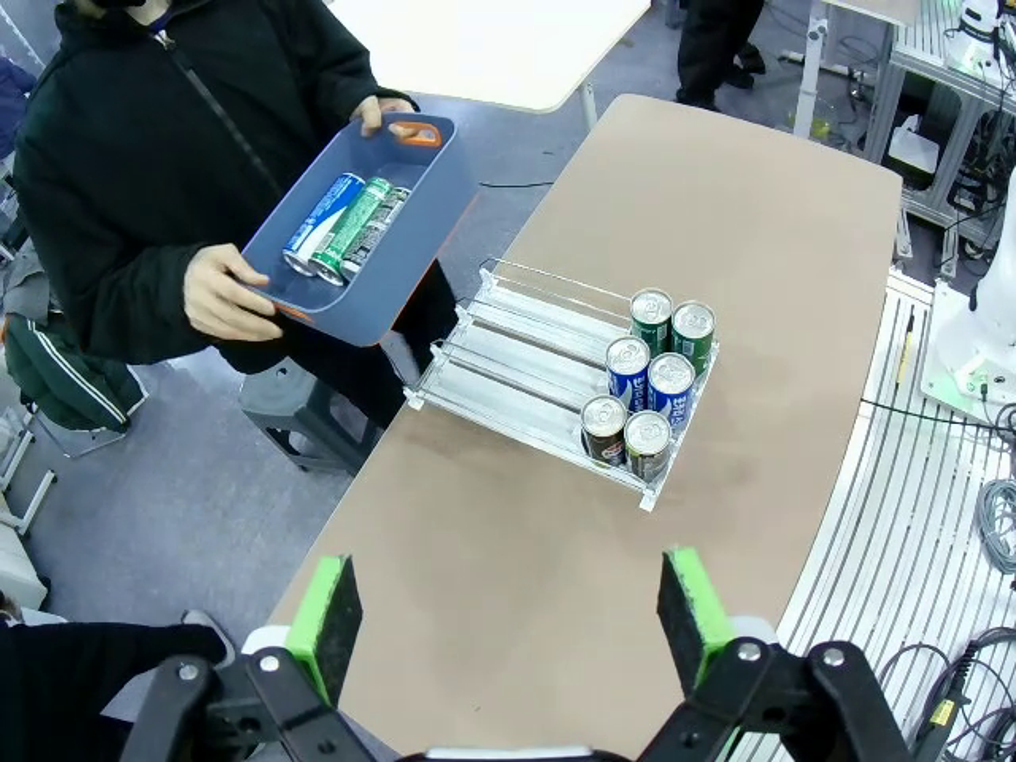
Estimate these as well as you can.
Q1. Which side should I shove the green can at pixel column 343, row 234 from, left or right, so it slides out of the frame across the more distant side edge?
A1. Left

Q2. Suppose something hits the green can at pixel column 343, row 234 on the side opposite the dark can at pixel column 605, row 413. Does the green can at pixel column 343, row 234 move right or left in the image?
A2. Right

